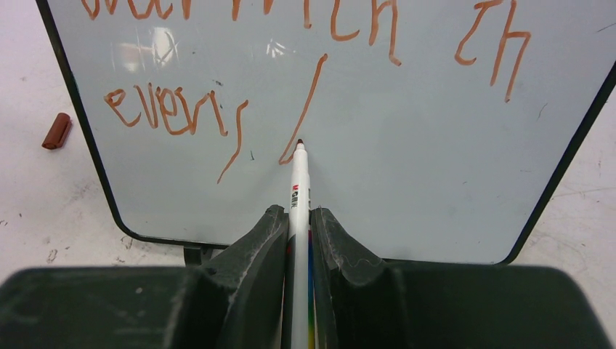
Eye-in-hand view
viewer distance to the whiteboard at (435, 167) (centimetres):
19
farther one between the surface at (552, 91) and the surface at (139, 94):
surface at (139, 94)
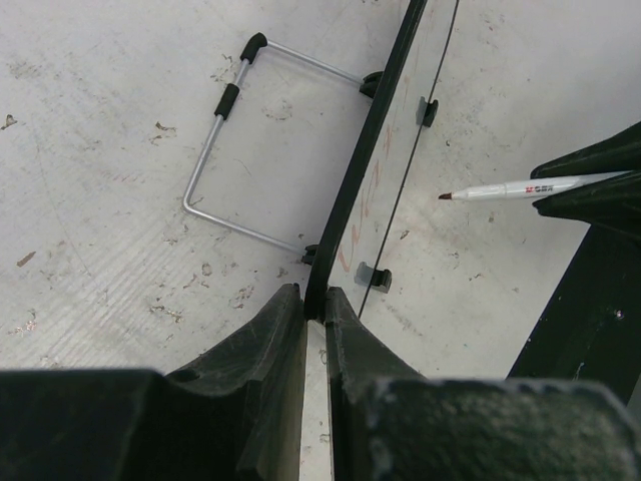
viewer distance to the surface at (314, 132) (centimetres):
36
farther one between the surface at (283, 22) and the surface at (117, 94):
surface at (283, 22)
